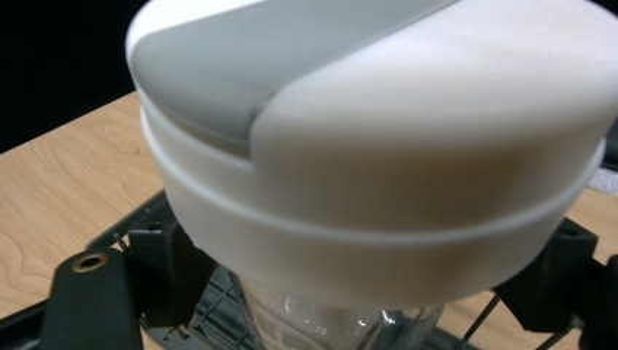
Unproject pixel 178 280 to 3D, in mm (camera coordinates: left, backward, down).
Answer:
(30, -73, 24)

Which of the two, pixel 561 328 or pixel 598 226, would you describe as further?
pixel 598 226

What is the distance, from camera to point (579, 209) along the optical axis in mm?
307

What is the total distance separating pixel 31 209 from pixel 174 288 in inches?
13.56

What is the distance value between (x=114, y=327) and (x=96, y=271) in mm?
17

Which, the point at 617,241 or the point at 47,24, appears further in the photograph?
the point at 47,24

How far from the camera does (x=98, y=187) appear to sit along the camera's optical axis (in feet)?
1.102

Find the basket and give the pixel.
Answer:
[124, 234]

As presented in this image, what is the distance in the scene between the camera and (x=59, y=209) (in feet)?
1.027

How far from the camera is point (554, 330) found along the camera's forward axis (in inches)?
2.87

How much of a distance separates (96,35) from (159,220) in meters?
0.744

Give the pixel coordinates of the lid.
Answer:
[365, 124]

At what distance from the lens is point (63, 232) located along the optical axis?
291 mm

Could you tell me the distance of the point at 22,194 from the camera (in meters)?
0.329

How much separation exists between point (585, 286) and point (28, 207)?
0.422m

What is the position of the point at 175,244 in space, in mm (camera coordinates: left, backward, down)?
(30, -71, 15)

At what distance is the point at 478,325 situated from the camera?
0.205 m

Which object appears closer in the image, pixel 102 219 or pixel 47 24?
pixel 102 219

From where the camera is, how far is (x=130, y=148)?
0.388 meters
